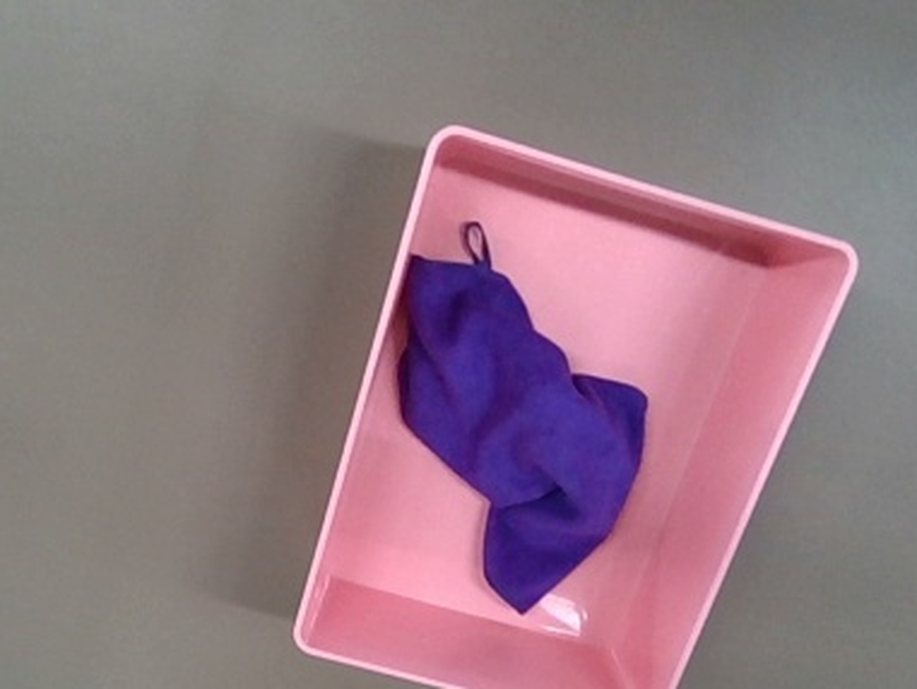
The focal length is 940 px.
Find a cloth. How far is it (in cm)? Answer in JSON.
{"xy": [523, 420], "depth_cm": 59.2}
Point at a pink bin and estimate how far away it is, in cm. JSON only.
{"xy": [725, 509], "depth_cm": 56.6}
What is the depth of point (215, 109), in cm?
58.0
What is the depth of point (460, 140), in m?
0.505
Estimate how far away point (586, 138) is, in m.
0.578
